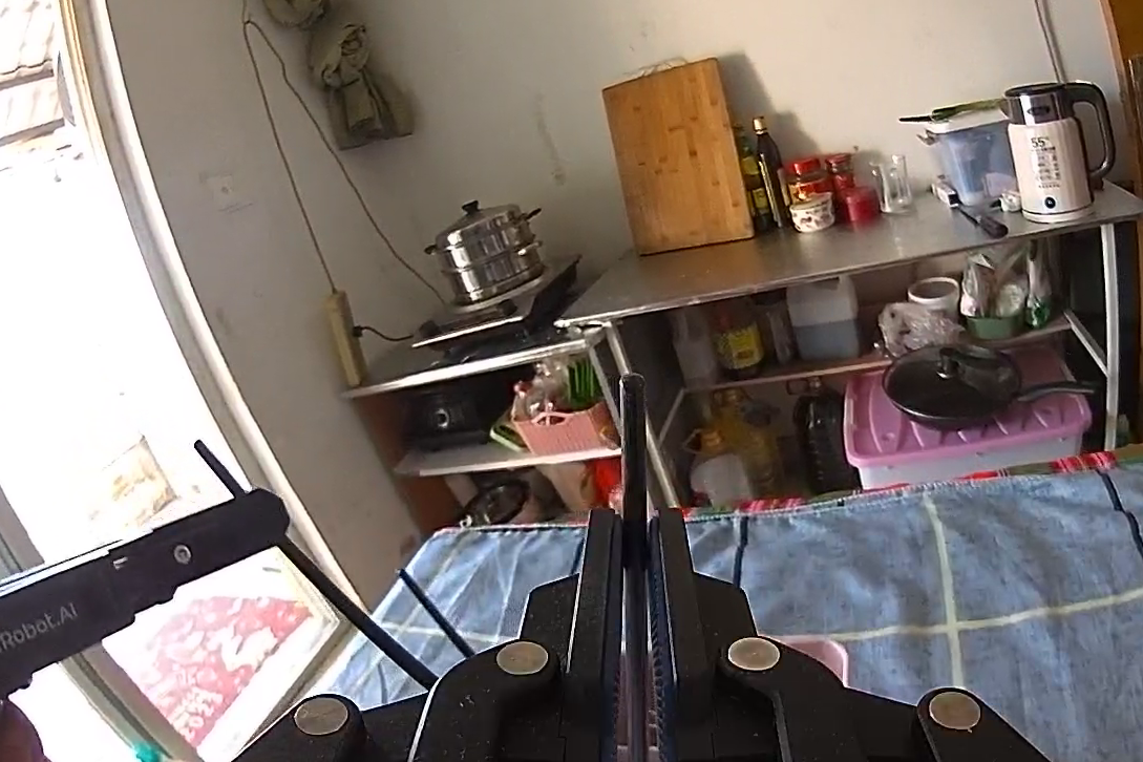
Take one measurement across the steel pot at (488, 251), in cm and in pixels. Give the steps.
Actual span ≈ 23.4 cm
Opposite edges: (441, 267), (531, 227)
Span in the image = sqrt((531 - 441)^2 + (267 - 227)^2) = 98 px
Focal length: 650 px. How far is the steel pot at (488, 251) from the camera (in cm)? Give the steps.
Distance from the camera = focal length * actual span / span in the image = 650 * 23.4 / 98 = 155.2 cm
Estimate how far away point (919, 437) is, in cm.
123.0
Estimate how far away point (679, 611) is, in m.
0.09
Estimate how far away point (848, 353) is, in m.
1.49
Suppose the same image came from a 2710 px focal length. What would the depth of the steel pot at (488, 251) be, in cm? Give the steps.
Distance from the camera = focal length * actual span / span in the image = 2710 * 23.4 / 98 = 647.1 cm
